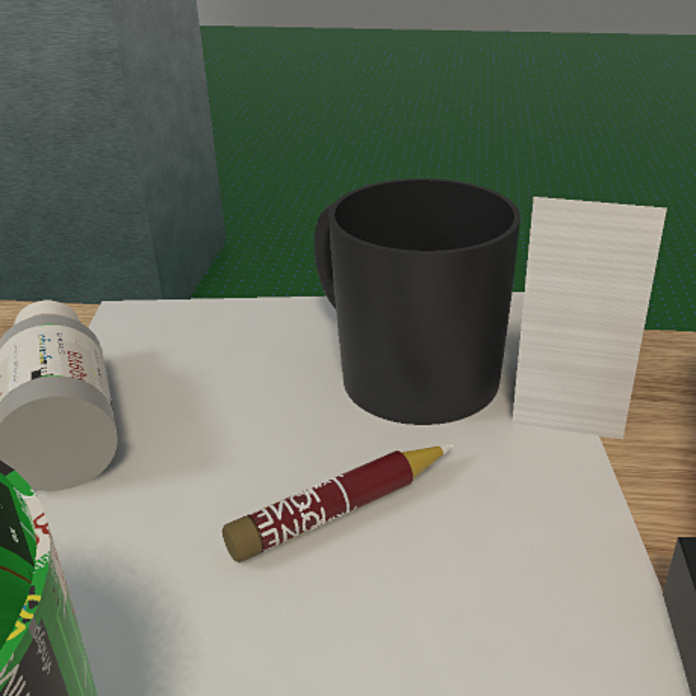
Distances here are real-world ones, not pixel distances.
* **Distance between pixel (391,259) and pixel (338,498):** 96 mm
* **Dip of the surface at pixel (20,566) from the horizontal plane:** 89°
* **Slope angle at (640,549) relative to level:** 5°
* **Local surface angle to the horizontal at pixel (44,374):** 3°
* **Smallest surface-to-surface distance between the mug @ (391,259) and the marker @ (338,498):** 24 mm
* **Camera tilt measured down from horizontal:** 32°
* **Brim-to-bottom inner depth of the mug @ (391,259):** 80 mm
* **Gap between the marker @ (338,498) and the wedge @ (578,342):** 38 mm
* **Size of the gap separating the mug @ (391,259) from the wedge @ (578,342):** 7 mm
